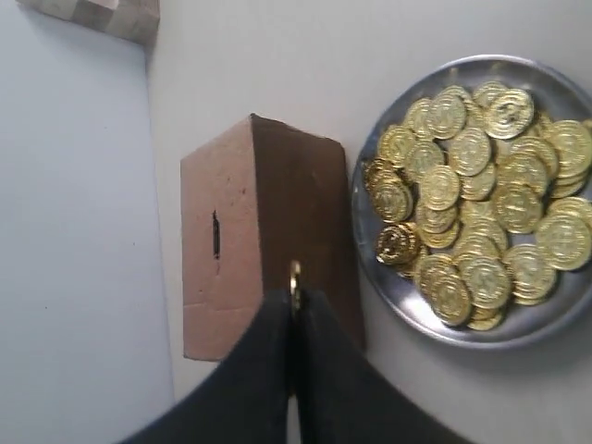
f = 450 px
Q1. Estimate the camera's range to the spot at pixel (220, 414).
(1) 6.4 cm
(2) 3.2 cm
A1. (1)

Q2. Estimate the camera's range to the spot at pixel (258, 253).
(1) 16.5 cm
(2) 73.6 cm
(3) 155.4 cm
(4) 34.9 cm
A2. (4)

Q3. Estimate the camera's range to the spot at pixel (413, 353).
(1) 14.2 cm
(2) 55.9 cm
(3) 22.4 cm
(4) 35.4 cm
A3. (4)

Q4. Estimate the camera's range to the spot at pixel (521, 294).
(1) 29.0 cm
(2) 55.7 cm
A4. (1)

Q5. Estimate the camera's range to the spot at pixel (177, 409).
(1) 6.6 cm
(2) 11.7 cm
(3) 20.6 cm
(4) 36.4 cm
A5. (1)

